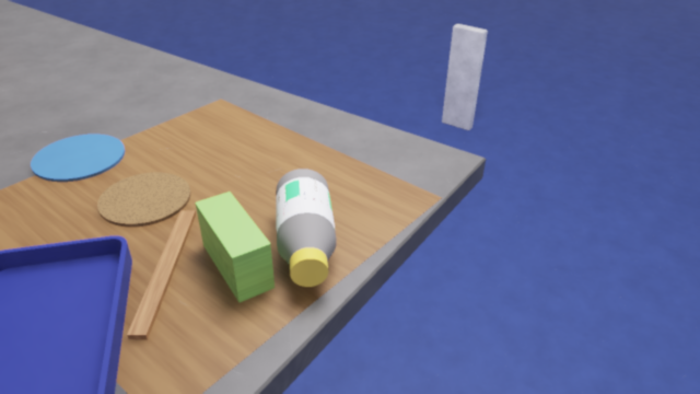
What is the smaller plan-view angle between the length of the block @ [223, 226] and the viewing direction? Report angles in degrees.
33°

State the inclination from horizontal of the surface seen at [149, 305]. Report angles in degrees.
0°

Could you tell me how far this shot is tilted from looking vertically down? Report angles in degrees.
55°

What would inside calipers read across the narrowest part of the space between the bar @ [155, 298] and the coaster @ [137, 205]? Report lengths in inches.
0.2 inches

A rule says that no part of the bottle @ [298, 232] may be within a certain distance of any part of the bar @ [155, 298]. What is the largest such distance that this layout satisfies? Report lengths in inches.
3.2 inches

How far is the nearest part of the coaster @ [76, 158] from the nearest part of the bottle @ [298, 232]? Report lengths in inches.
8.1 inches

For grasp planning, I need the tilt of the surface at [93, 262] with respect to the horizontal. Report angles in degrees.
2°

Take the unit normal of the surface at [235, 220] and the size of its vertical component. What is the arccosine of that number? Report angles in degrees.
0°

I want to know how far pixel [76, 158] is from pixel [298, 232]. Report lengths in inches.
12.6 inches

